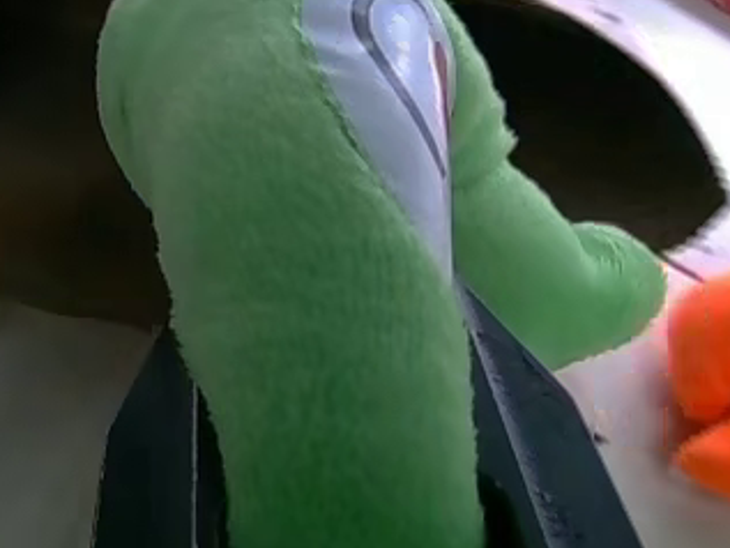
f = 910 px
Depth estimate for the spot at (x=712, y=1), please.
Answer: 0.481 meters
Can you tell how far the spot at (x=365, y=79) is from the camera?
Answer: 0.075 meters
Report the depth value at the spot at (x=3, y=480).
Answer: 0.188 meters
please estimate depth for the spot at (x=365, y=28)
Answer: 0.081 meters
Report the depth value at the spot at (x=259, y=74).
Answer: 0.072 meters
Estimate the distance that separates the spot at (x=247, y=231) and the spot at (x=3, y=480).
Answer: 0.148 meters
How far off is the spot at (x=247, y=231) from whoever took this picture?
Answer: 0.065 meters
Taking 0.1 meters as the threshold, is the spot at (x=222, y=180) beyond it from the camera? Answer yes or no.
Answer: no
